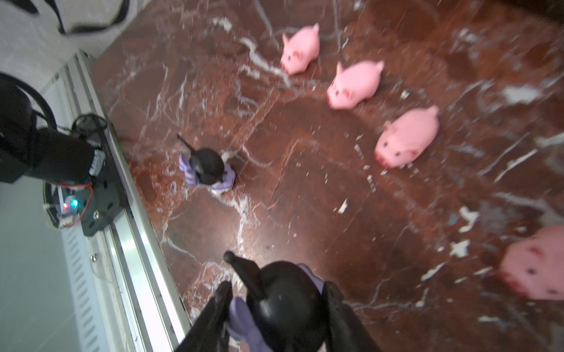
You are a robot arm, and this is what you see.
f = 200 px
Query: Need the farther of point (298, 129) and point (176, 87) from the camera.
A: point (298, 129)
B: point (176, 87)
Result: B
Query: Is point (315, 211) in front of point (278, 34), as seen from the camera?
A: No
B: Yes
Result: B
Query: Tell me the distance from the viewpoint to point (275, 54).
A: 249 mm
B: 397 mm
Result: A
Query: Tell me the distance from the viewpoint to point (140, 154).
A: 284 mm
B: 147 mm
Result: A
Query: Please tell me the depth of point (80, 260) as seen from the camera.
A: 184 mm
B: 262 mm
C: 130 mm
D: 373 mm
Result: B
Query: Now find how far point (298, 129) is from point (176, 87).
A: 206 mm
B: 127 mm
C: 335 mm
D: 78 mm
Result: A
